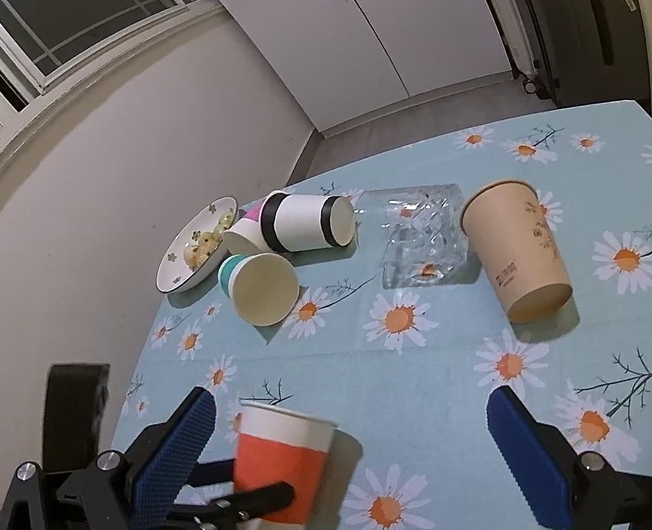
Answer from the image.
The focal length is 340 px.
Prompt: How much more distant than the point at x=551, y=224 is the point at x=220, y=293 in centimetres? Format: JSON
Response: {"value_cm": 22.2}

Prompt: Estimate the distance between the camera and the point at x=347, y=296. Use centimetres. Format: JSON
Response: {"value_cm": 32.8}

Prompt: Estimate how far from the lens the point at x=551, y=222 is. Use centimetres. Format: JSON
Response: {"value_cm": 24.7}

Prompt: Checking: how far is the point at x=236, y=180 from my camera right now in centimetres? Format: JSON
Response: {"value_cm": 116.6}

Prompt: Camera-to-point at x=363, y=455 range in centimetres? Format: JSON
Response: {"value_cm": 21.9}

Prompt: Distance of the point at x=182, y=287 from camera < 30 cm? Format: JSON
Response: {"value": false}

